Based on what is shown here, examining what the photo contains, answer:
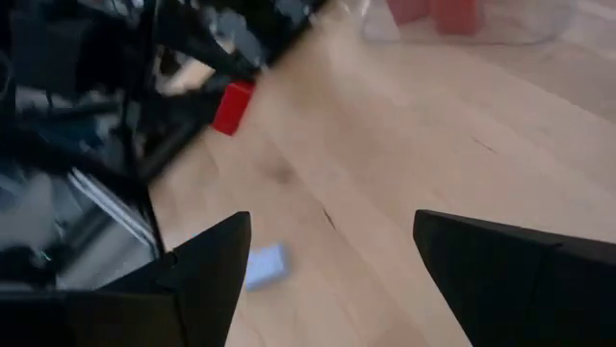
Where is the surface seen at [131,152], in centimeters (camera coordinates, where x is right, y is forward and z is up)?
(-15.4, 27.1, 1.8)

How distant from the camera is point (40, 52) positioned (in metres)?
0.181

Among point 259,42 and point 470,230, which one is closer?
point 470,230

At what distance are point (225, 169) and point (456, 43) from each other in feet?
1.133

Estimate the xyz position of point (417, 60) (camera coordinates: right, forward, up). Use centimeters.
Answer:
(13.1, 37.2, 13.5)

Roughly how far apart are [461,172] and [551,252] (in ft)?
0.846

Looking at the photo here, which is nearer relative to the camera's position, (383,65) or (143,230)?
(383,65)

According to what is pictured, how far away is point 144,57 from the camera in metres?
0.239

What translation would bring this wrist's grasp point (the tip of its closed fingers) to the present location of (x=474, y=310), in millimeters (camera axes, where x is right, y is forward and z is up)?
(30, -33, -15)

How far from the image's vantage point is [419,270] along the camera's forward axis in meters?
0.287

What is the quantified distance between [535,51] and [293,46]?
0.325 m

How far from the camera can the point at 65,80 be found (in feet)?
0.620

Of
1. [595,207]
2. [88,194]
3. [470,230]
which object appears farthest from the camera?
[88,194]

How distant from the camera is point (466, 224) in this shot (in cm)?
8.4

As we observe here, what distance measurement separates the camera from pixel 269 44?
49.2 cm

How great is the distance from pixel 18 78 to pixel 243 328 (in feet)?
1.002

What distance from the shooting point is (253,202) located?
418mm

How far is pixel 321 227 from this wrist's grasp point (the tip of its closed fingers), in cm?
24.8

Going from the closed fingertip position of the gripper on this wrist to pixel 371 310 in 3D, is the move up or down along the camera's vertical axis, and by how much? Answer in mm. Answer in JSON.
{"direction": "down", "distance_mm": 111}

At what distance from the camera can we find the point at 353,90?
404mm

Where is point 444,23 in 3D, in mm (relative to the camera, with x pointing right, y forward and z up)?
(155, 352, 170)

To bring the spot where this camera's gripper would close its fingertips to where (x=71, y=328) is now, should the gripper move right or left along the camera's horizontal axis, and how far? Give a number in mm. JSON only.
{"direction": "left", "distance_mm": 38}

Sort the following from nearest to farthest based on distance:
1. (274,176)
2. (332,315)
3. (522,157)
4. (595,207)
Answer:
(595,207) < (522,157) < (332,315) < (274,176)

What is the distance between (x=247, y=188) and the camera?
433 millimetres

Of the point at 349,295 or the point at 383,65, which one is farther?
the point at 383,65

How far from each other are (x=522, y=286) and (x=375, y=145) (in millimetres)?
304

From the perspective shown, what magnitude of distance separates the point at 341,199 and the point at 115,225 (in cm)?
38.2
